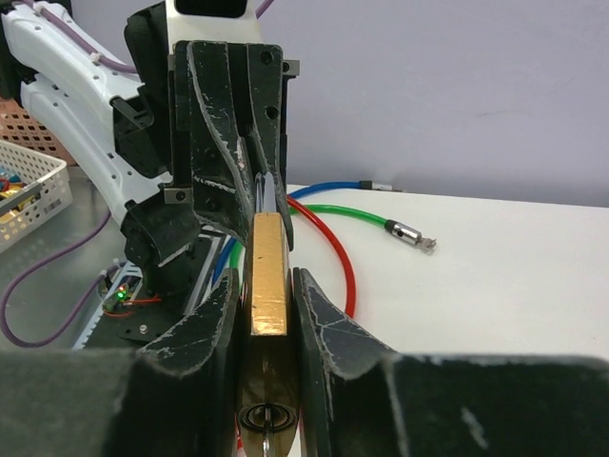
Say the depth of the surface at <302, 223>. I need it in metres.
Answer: 0.683
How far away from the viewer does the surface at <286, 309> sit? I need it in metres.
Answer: 0.101
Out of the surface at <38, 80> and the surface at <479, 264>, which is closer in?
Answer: surface at <38, 80>
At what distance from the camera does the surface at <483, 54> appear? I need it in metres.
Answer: 0.636
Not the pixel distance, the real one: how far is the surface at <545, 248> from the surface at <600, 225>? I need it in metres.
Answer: 0.131
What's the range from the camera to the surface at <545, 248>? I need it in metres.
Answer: 0.650
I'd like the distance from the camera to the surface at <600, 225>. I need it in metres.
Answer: 0.701
